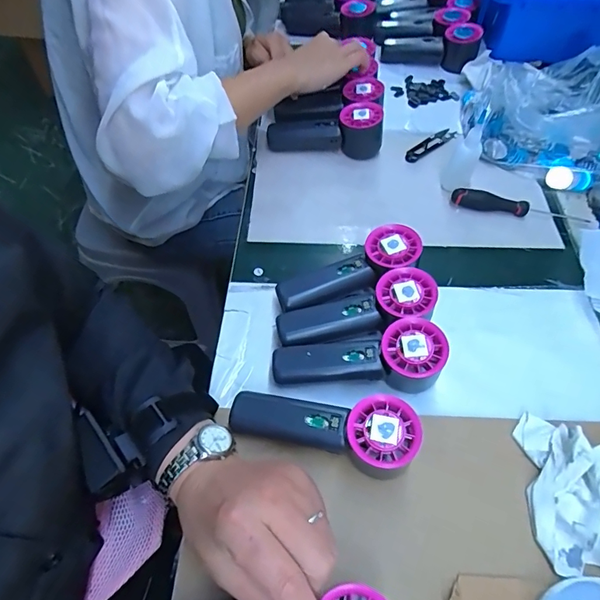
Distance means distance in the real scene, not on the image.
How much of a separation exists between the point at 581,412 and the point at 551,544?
12.2cm

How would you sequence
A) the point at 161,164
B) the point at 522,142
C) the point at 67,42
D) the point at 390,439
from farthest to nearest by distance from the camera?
the point at 522,142
the point at 67,42
the point at 161,164
the point at 390,439

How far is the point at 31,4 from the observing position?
148.5 centimetres

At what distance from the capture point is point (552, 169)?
551 mm

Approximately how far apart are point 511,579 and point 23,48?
2291 mm

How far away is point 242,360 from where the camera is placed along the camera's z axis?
0.415 meters

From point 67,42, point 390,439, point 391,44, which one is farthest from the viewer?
point 391,44

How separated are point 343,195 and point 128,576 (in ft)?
1.562

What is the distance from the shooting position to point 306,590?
0.240 m

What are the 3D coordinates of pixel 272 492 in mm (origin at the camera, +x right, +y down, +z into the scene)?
(-18, 124, 268)

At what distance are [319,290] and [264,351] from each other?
83mm

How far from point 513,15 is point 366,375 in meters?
0.693

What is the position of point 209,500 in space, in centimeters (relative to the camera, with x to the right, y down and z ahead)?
(-6.0, 13.3, 27.8)

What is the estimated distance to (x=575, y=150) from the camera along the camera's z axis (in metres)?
0.558

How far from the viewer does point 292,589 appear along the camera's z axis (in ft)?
0.770

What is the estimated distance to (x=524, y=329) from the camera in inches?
17.14

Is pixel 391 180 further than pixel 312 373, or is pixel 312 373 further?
pixel 391 180

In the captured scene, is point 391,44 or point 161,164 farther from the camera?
point 391,44

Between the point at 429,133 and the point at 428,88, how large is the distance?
0.124 metres

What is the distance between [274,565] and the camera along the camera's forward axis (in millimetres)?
239

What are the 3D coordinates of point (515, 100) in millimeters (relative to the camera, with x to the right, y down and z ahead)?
(296, -274, 576)

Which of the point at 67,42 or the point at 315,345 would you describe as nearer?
the point at 315,345

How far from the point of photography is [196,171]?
45.8cm
